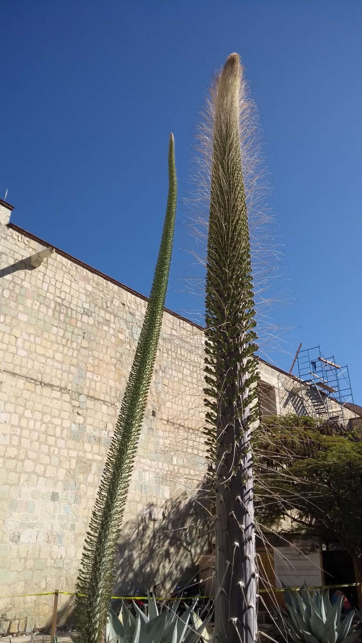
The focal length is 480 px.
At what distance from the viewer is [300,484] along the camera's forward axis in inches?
396

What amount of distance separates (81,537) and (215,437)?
7.53 m

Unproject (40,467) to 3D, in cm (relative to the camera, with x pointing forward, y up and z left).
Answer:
(882, -271, 260)

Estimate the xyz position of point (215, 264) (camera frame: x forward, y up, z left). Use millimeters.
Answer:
(3234, 387, -236)

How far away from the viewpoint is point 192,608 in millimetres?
3611

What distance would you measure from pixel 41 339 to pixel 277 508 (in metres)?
6.00

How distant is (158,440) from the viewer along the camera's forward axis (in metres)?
11.4

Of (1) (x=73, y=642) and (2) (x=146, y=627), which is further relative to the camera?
(2) (x=146, y=627)

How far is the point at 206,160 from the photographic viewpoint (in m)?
3.82

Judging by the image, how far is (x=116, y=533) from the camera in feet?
9.19

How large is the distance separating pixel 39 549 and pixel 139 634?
5669mm

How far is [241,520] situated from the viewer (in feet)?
8.57

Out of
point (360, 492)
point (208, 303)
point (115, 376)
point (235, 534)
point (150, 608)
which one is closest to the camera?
point (235, 534)

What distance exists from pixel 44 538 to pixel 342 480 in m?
5.78

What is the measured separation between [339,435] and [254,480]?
34.0 feet

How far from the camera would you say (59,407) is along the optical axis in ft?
31.2

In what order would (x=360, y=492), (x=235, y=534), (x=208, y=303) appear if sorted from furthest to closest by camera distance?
(x=360, y=492), (x=208, y=303), (x=235, y=534)

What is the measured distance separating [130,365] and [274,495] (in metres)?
8.43

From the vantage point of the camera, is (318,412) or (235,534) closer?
(235,534)

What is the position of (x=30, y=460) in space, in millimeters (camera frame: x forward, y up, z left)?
(8680, -2527, 2750)

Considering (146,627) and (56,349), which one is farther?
(56,349)

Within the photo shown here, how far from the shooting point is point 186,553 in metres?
11.6

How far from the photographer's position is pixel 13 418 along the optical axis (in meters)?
8.64
